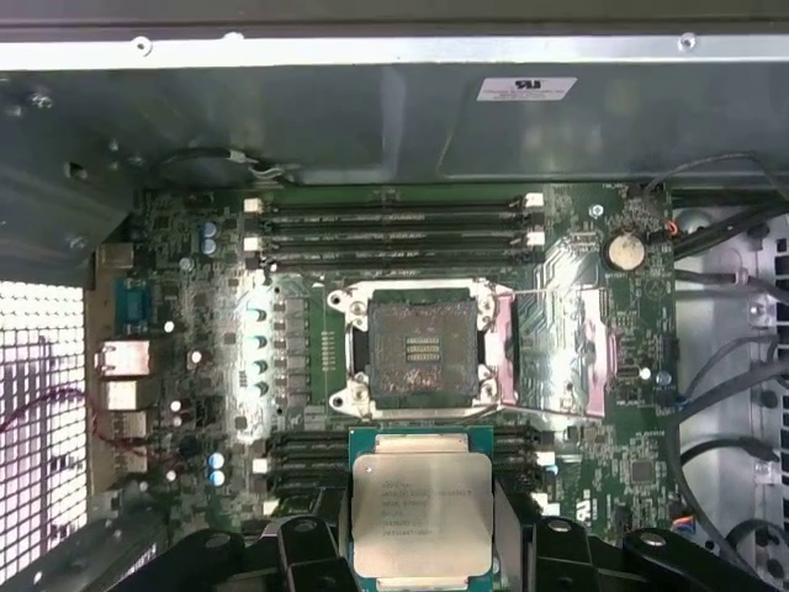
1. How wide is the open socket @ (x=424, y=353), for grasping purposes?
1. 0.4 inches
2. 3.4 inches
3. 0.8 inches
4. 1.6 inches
2.
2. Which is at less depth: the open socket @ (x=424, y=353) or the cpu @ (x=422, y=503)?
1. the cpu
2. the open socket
1.
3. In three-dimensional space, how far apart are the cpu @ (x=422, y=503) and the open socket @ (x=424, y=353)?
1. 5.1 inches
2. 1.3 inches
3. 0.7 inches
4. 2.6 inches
1.
